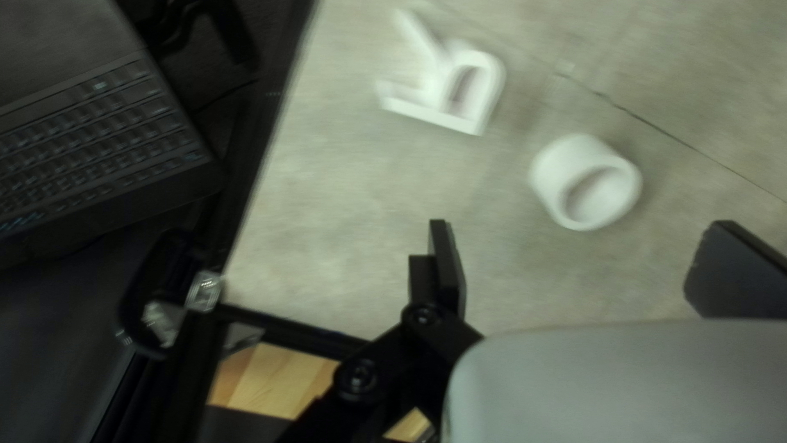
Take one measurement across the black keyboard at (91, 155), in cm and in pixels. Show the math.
Actual span ≈ 13.1 cm
Endpoints: (65, 82), (107, 199)
Span in the image = √((107 - 65)² + (199 - 82)²) = 124 px
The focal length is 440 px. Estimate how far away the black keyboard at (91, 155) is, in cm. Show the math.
Depth = focal length · actual span / span in the image = 440 · 13.1 / 124 = 46.5 cm
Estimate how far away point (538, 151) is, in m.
0.35
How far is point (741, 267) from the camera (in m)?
0.13
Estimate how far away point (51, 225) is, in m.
0.53
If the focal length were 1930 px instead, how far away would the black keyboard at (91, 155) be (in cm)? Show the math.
Depth = focal length · actual span / span in the image = 1930 · 13.1 / 124 = 203.9 cm
